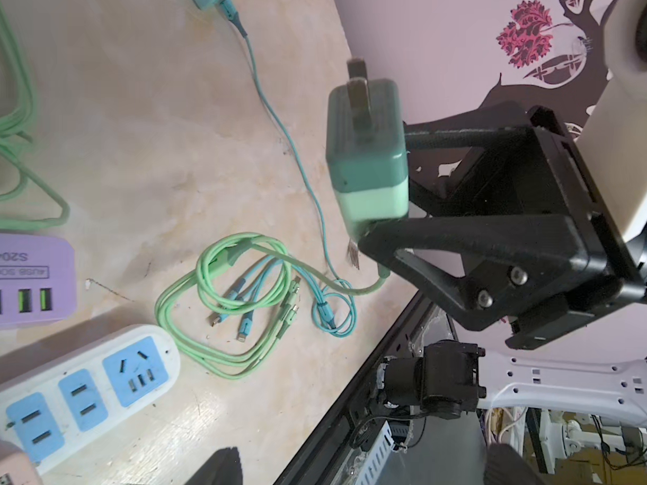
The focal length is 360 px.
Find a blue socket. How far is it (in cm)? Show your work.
Pixel: (136, 369)
Edge pixels: (125, 348), (148, 394)
Size in pixels = sqrt((148 - 125)**2 + (394 - 348)**2) = 51 px
Actual size ~ 3.4 cm
Depth = focal length * actual size / size in pixels = 360 * 3.4 / 51 = 24.0 cm
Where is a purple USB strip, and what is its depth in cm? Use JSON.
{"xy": [11, 276], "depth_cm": 20.1}
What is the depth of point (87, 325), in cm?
25.2
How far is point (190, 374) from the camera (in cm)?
30.5
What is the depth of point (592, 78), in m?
0.553
